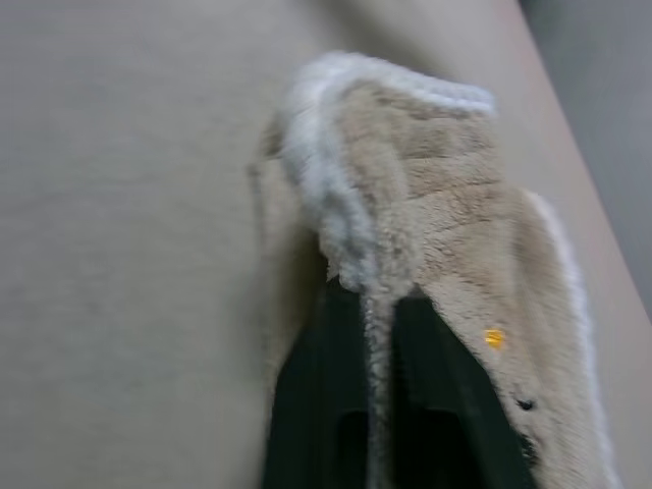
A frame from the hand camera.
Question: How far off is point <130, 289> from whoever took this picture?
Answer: 3.7 inches

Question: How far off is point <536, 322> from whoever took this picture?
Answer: 5.1 inches

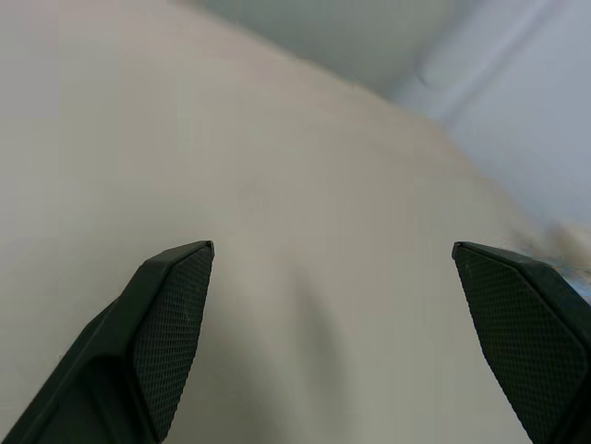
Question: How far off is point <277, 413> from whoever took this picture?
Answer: 5.2 inches

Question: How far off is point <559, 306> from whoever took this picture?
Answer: 2.5 inches

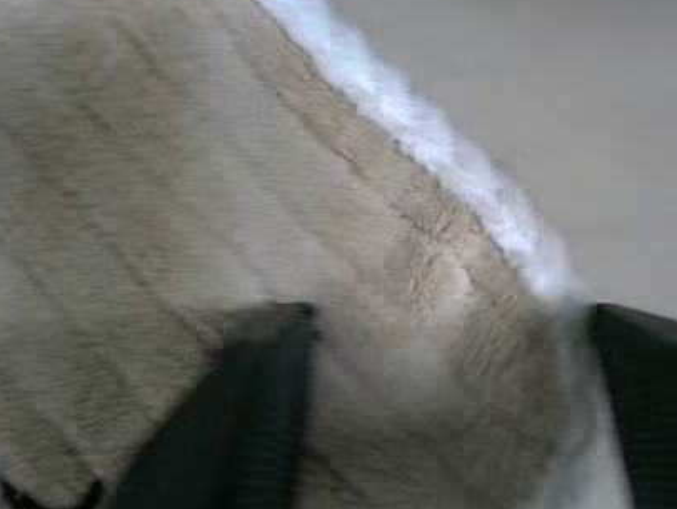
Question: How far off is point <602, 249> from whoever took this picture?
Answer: 4.0 inches

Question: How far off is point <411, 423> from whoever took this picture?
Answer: 3.7 inches

